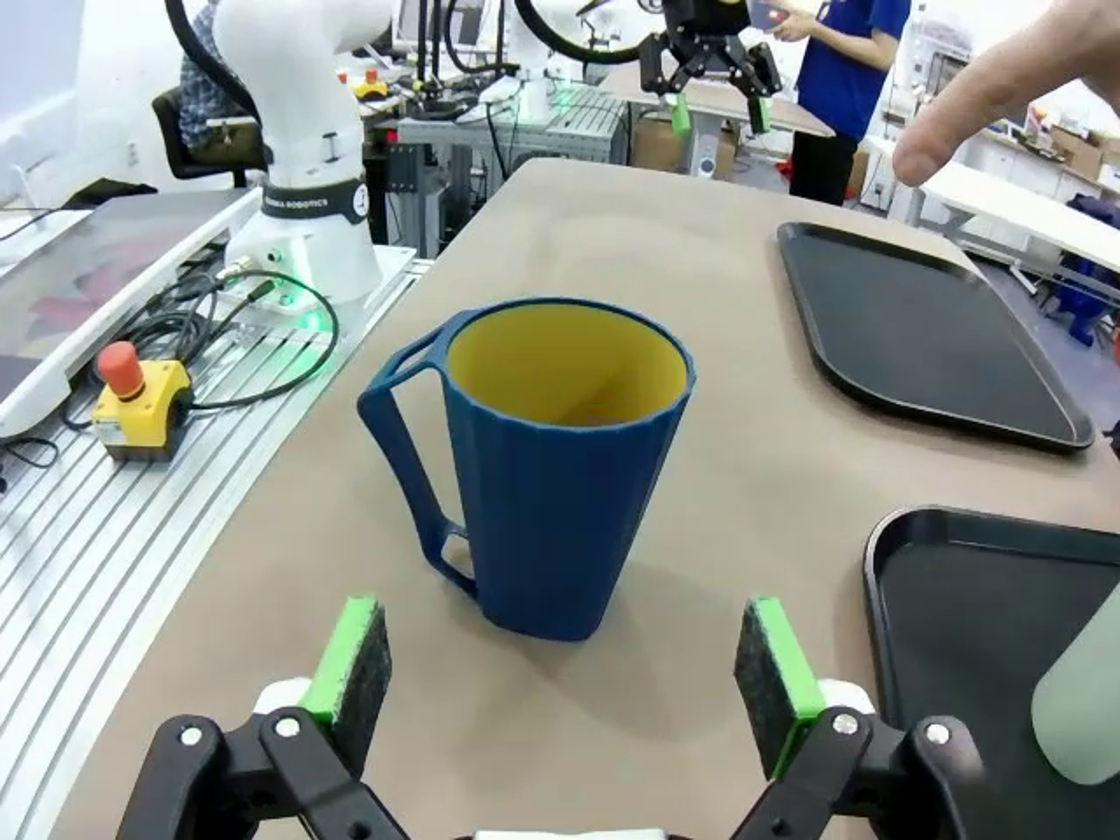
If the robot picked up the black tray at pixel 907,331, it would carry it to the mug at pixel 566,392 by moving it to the left in the frame.
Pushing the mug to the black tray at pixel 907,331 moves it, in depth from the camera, farther
